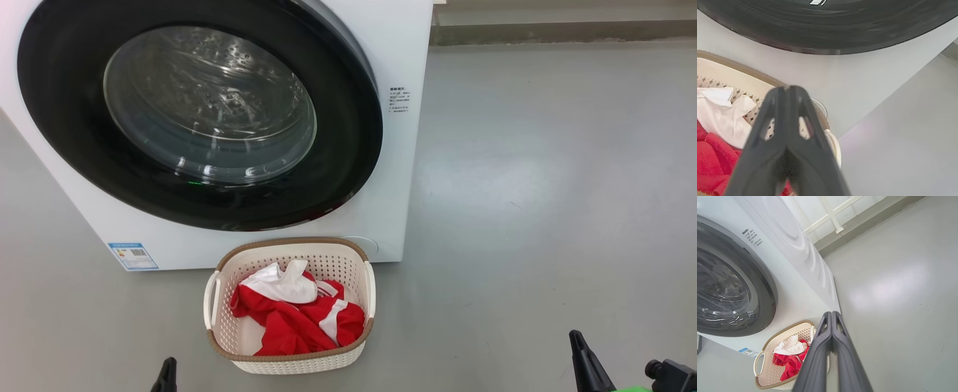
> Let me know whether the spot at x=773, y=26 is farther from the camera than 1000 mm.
No
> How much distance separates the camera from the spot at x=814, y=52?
460 mm
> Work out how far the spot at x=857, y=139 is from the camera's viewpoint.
811 mm
